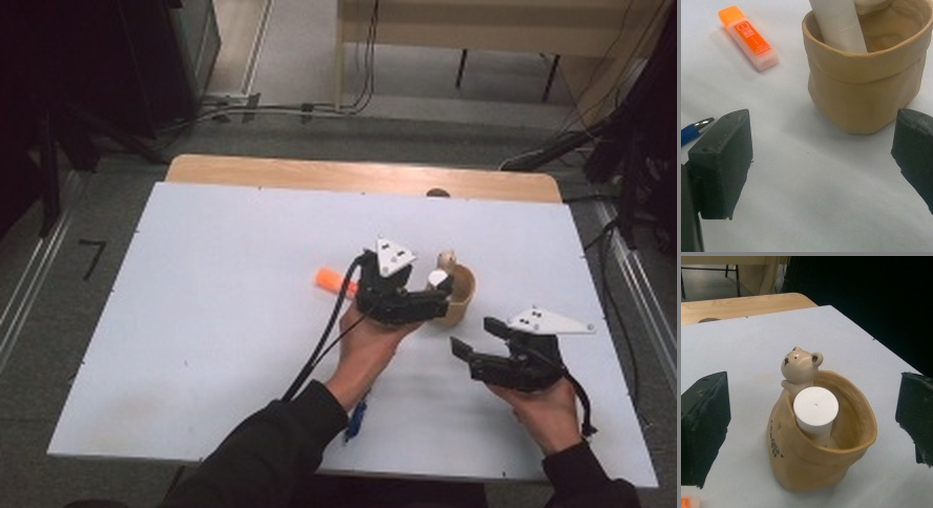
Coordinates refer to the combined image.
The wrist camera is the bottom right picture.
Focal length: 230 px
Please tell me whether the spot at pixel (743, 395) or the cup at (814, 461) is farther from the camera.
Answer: spot at pixel (743, 395)
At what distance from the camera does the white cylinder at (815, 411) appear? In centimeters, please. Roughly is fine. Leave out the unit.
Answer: 14
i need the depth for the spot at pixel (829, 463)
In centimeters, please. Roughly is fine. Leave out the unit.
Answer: 15
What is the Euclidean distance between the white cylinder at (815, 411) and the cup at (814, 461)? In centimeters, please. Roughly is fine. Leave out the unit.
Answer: 4
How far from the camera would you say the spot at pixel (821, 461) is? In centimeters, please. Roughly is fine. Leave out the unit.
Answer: 15
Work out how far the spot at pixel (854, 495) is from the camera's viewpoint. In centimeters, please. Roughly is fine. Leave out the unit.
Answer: 21
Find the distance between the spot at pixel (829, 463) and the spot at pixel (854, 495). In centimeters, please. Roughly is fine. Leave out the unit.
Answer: 8
